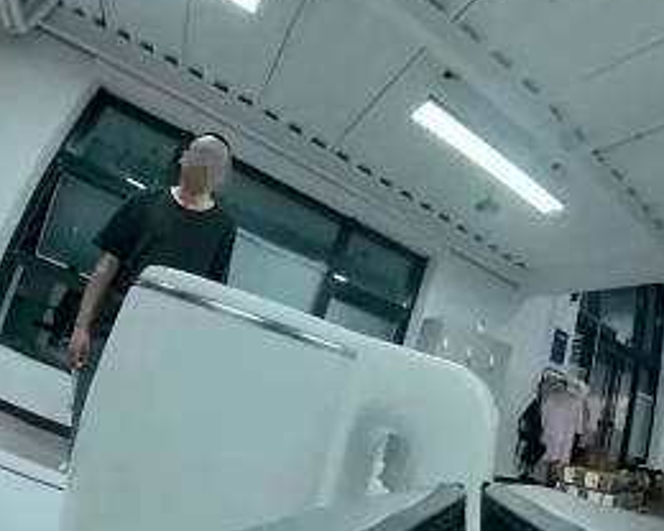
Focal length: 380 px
(1) Which is nearer to us in this shot, the point at (662, 468) or the dark shirt seen at (159, 236)?
Solution: the dark shirt seen at (159, 236)
(2) Which is nearer to us in this shot, the point at (478, 338) or the point at (358, 88)?
Solution: the point at (358, 88)
(3) Which is nearer to us in this shot, the point at (496, 231) or the point at (141, 254)?
Solution: the point at (141, 254)
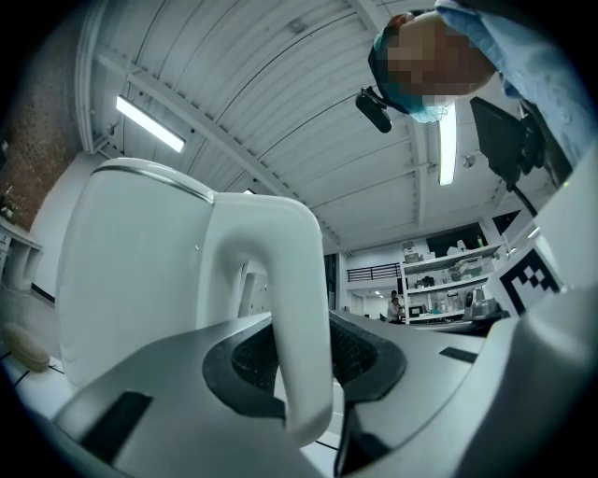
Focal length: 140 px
(4) Which is nearer to us in this shot, the point at (356, 221) or the point at (302, 127)?
Solution: the point at (302, 127)
(5) Which is nearer to us in this shot, the point at (330, 141) or the point at (400, 288)?
Solution: the point at (330, 141)
(6) Which is nearer to us in this shot, the point at (391, 247) or the point at (378, 168)?
Solution: the point at (378, 168)
